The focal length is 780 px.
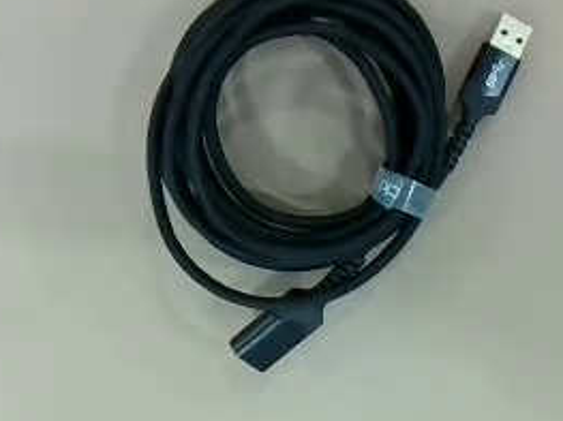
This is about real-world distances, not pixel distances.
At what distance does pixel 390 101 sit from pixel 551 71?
5.8 cm

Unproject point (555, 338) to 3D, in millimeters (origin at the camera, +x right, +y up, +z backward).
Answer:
(101, -46, -272)

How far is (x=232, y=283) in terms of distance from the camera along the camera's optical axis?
0.937 feet

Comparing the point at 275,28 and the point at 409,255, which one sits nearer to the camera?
the point at 275,28

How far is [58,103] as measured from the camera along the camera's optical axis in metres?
0.282

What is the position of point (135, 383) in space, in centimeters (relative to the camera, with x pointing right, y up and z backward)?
(-5.8, -6.8, -29.8)

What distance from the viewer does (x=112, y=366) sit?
0.299m

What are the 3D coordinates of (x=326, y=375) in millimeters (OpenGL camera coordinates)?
(17, -62, -287)

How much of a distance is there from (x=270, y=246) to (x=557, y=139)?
4.20 inches

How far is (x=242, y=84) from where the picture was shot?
0.272 m

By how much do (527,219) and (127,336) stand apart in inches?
6.19

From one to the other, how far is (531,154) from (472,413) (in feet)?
0.329

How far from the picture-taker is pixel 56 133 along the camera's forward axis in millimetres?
284

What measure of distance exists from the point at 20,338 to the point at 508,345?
19.3 cm

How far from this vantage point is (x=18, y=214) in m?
0.293

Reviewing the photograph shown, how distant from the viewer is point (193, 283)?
0.943ft

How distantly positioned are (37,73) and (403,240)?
14.9 centimetres

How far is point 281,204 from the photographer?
278mm

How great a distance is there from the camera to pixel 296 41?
267mm

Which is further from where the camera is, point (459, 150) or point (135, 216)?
point (135, 216)

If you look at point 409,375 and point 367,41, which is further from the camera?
point 409,375
